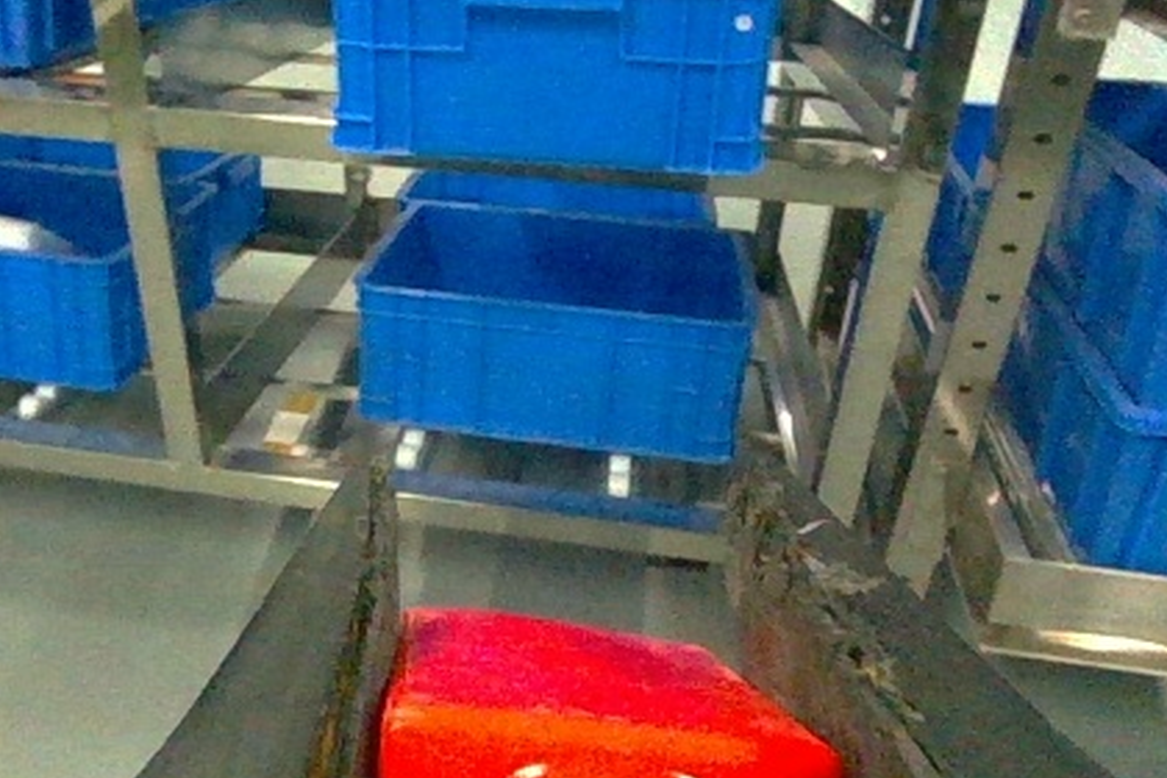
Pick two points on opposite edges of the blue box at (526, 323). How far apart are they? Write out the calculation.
Actual size ≈ 40.4 cm
Opposite edges: (359, 304), (748, 350)
Size in pixels = sqrt((748 - 359)^2 + (350 - 304)^2) = 392 px
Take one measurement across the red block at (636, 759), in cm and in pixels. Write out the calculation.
Actual size ≈ 2.8 cm
Opposite edges: (379, 759), (837, 759)
Size in pixels = 837 - 379 = 458 px
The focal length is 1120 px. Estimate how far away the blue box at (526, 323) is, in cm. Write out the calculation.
Distance from the camera = focal length * actual size / size in pixels = 1120 * 40.4 / 392 = 115.4 cm
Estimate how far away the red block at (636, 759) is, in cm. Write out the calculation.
Distance from the camera = focal length * actual size / size in pixels = 1120 * 2.8 / 458 = 6.8 cm
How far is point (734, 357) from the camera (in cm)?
113.5
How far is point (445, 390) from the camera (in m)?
1.214
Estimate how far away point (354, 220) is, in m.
1.754
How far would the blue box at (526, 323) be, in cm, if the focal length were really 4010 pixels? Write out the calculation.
Distance from the camera = focal length * actual size / size in pixels = 4010 * 40.4 / 392 = 413.3 cm
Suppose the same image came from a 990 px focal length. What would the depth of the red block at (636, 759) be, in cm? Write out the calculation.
Distance from the camera = focal length * actual size / size in pixels = 990 * 2.8 / 458 = 6.1 cm
